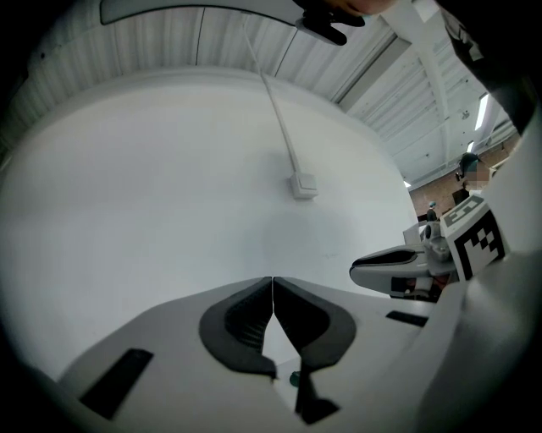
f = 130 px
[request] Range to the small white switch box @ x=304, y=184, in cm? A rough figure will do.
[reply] About 42cm.
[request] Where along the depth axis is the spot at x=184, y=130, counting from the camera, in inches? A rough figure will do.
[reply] 14in.
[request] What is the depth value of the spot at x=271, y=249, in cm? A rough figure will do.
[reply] The depth is 36cm.
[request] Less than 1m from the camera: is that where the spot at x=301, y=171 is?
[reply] yes
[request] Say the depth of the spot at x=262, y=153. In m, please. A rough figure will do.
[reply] 0.45m, roughly.
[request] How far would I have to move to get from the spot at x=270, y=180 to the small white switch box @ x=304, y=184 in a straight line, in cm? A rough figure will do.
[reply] 12cm
